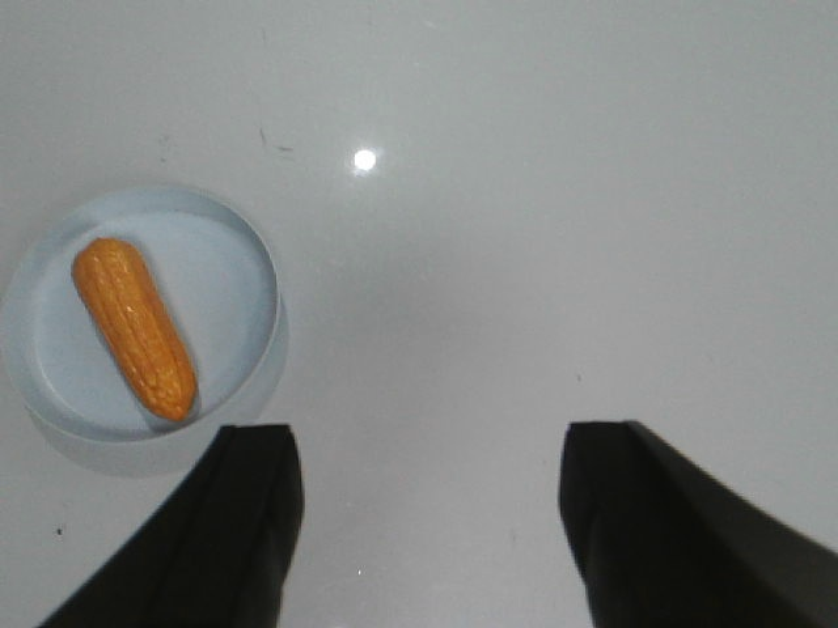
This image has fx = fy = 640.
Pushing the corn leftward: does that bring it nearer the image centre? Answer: no
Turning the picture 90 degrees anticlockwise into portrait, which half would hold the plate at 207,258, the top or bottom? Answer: bottom
